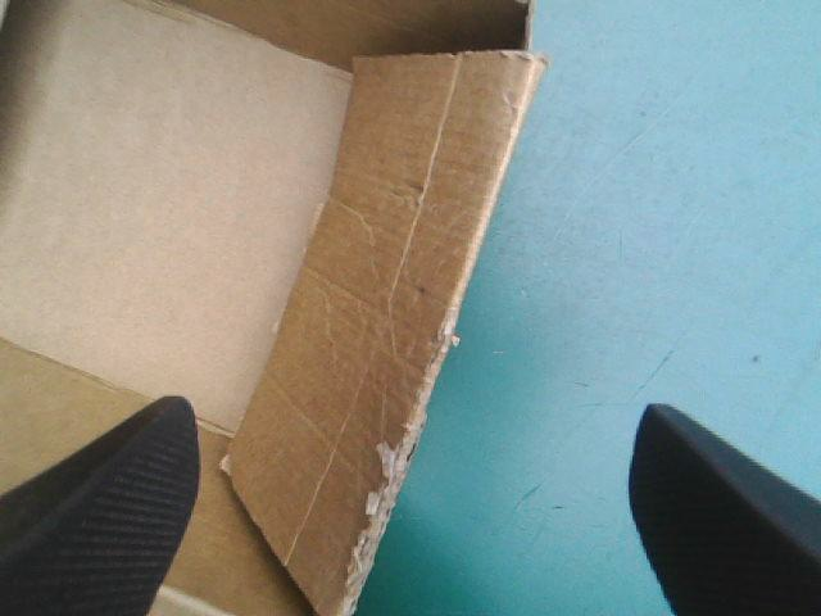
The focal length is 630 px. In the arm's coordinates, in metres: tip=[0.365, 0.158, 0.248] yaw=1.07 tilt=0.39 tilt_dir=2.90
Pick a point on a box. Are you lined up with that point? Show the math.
Box: pixel (249, 189)
Spot straight below the gripper: (430, 406)
Error right in the picture ≈ -0.091 m
Error up in the picture ≈ 0.073 m
Picture right, in the arm's axes = (cos(yaw), sin(yaw)) = (cos(1.07), sin(1.07)) = (0.480, 0.877)
Picture up, in the arm's axes = (-sin(yaw), cos(yaw)) = (-0.877, 0.480)
Move = error right * picture right + error up * picture up = -0.091 * (0.480, 0.877) + 0.073 * (-0.877, 0.480) = (-0.108, -0.045) m
Goal = tip + move = (0.365, 0.158) + (-0.108, -0.045) = (0.257, 0.113) m
Length of the move = sqrt((-0.108)^2 + (-0.045)^2) = 0.117 m
Lined up (within 0.02 m)? 0.117 >= 0.02, so no
